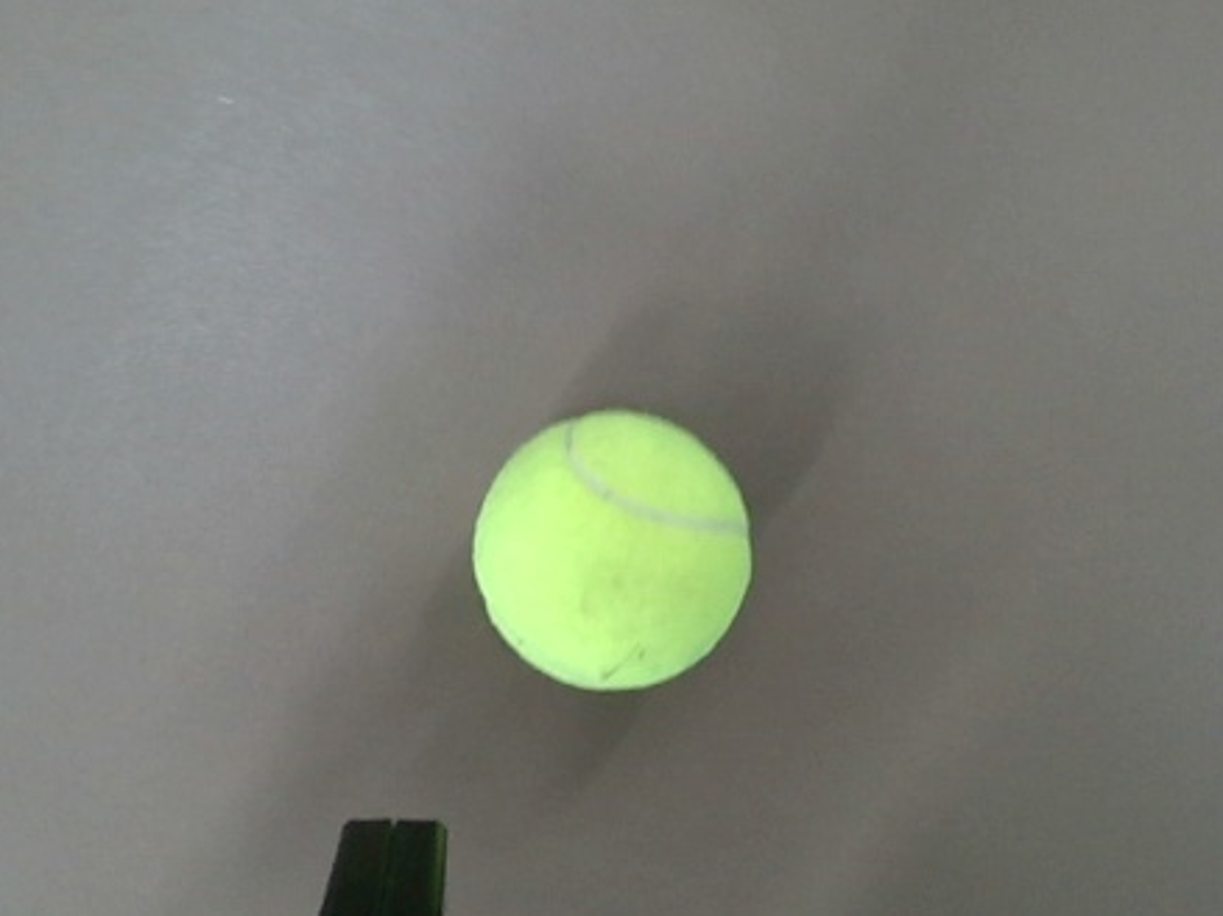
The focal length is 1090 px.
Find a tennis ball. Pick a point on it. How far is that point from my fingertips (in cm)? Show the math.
Where the fingertips would meet: at (390, 882), depth ≈ 16.4 cm
Tennis ball: at (610, 551), depth ≈ 22.4 cm
Forward = object depth - fingertip depth = 22.4 - 16.4 = 6.0 cm
Right of the fingertips ≈ 4.2 cm
Down from the fingertips ≈ -4.6 cm
Distance = √(forward² + right² + down²) = √(6.0² + 4.2² + (-4.6)²) = 8.6 cm
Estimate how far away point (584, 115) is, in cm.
26.8
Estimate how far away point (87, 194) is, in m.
0.266
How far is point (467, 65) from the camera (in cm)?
26.6
